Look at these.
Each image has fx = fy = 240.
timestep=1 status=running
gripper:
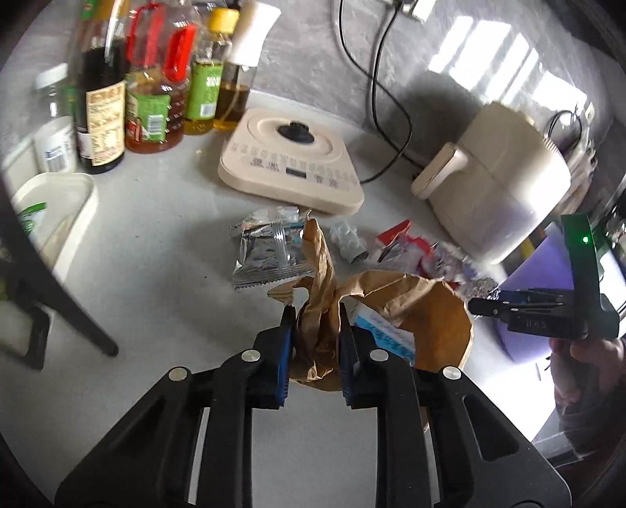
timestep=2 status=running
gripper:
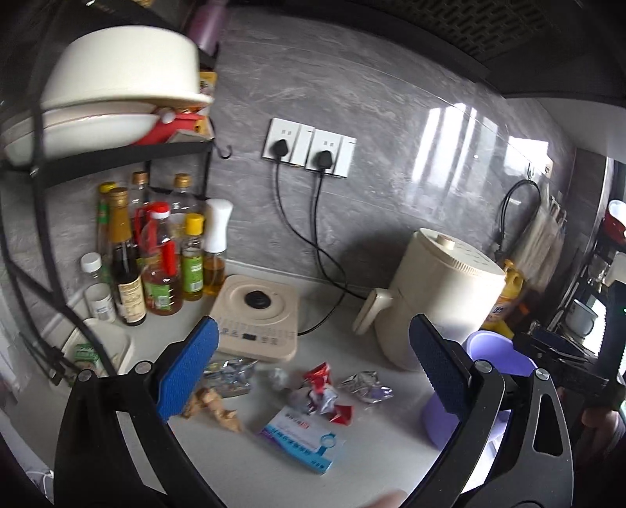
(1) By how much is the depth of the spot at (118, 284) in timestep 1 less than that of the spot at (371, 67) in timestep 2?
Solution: 24.8 centimeters.
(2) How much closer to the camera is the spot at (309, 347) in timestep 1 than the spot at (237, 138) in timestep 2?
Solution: 33.5 centimeters.
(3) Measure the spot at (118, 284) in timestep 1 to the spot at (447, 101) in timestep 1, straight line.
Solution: Approx. 56.4 centimeters.
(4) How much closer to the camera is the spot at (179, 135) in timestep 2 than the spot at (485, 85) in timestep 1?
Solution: 4.3 centimeters.
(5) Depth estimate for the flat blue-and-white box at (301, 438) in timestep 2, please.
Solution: Approx. 24.7 centimeters.
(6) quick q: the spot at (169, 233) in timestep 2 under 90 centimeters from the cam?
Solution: Yes.
